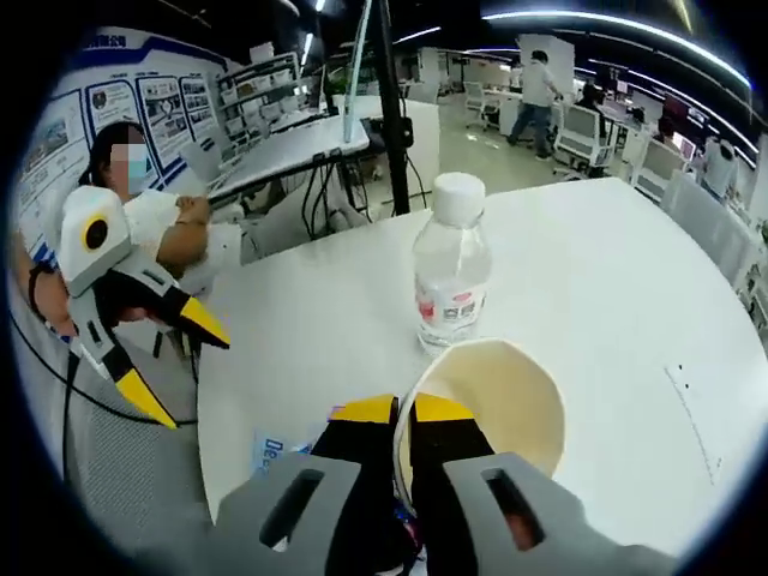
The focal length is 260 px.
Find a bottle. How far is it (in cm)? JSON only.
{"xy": [451, 255], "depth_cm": 15.5}
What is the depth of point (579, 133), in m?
1.635
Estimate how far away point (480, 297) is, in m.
0.178
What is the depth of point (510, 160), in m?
2.582
